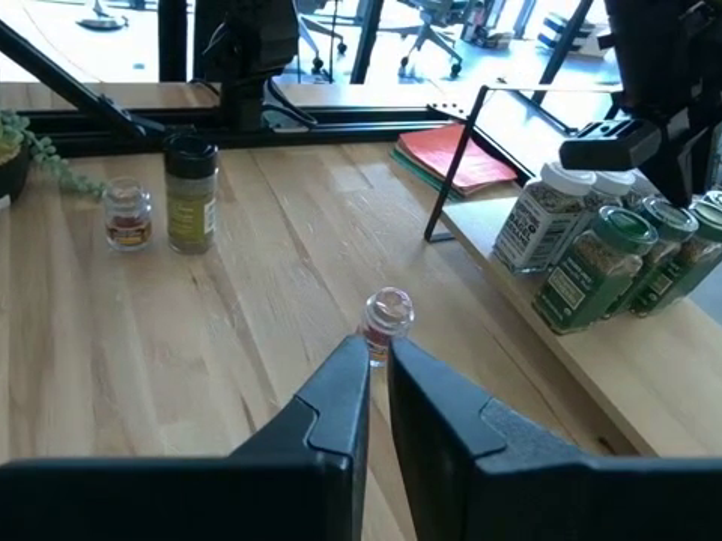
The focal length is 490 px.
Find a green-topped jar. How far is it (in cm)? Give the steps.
Pixel: (674, 283)
Endpoints: (661, 308), (721, 209)
Size in the image = √((721 − 661)² + (308 − 209)²) = 116 px
True size ≈ 9.8 cm
Depth = focal length × true size / size in the image = 490 × 9.8 / 116 = 41.4 cm
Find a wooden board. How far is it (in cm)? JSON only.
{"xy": [694, 398], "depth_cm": 39.6}
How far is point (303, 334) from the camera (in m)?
0.42
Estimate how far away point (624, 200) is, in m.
0.44
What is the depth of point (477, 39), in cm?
381.0
